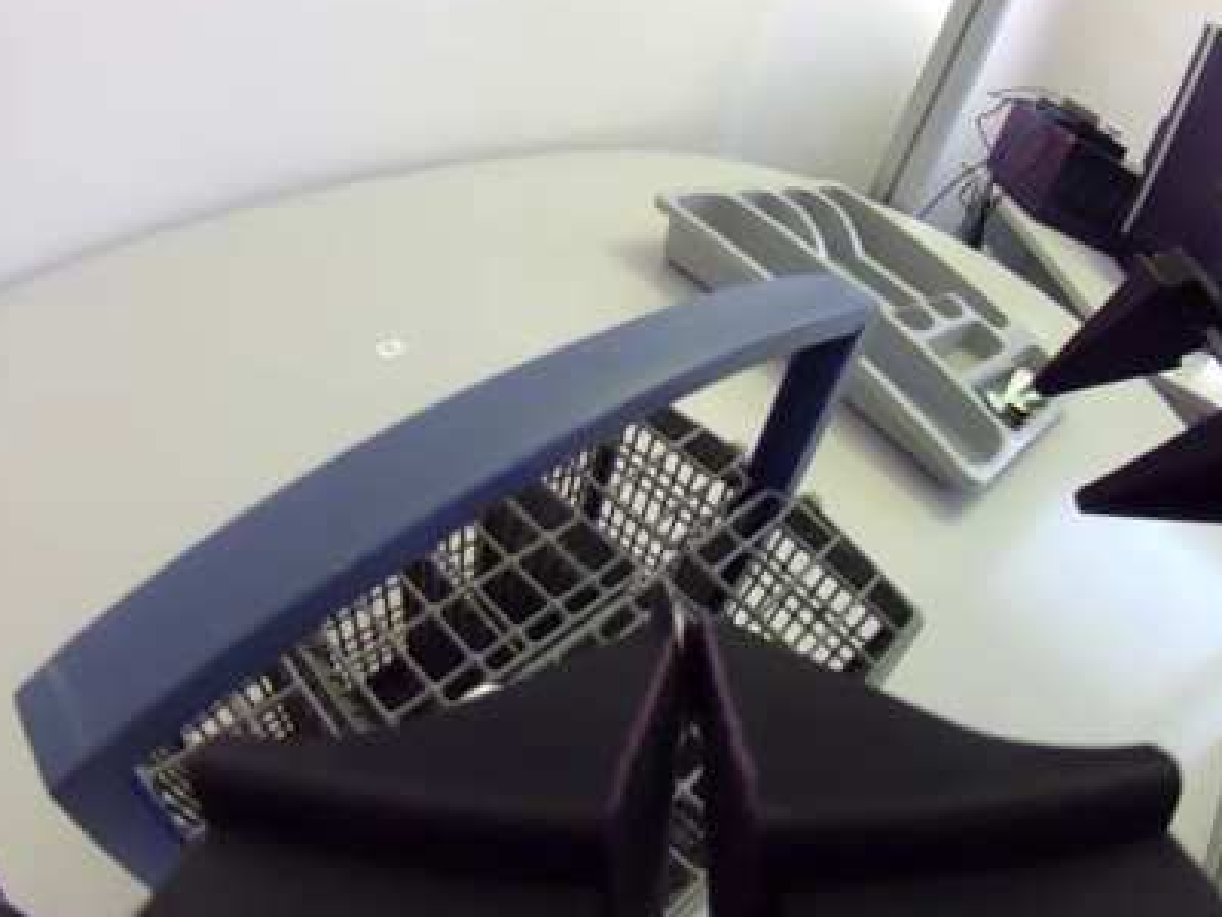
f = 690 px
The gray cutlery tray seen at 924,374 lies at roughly 53.0 centimeters from the camera.
